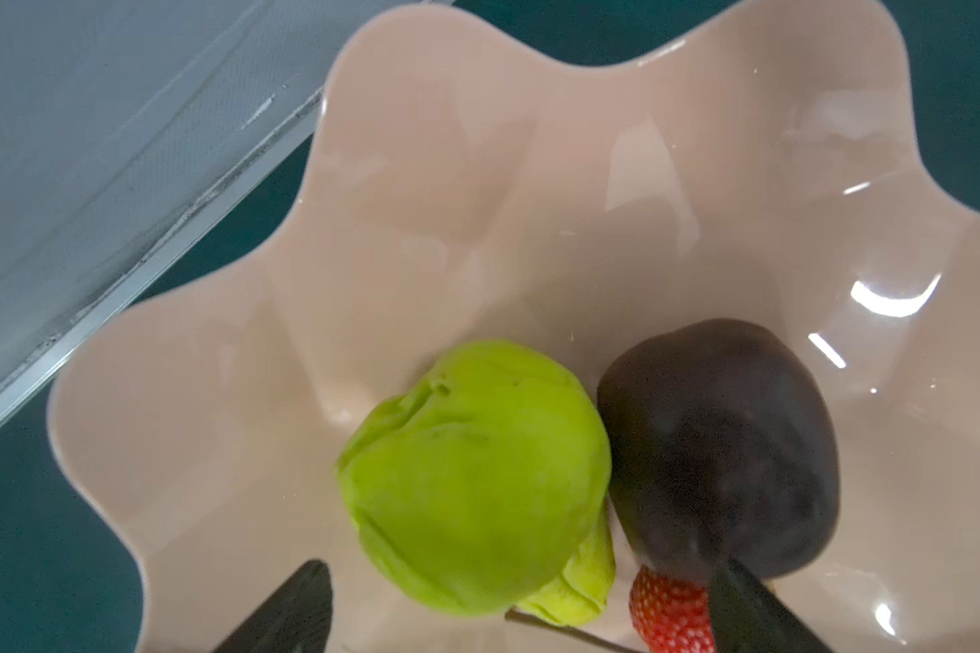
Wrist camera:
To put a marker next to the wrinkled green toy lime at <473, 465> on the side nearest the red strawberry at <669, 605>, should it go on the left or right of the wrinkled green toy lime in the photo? Right
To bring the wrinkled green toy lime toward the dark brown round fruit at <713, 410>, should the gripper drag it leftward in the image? No
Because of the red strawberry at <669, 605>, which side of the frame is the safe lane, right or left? Left
